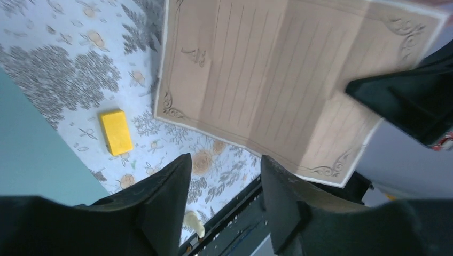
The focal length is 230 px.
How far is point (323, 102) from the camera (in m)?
0.222
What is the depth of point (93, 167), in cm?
26.9
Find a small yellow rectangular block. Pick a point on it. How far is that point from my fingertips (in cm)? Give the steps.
Where the fingertips would meet: pixel (224, 159), depth ≈ 14.9 cm
Small yellow rectangular block: pixel (114, 121), depth ≈ 26.4 cm
Forward = object depth − fingertip depth = 26.4 − 14.9 = 11.5 cm
Right of the fingertips ≈ -12.9 cm
Down from the fingertips ≈ -2.9 cm
Distance = √(forward² + right² + down²) = √(11.5² + (-12.9)² + (-2.9)²) = 17.5 cm
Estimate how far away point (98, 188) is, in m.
0.277
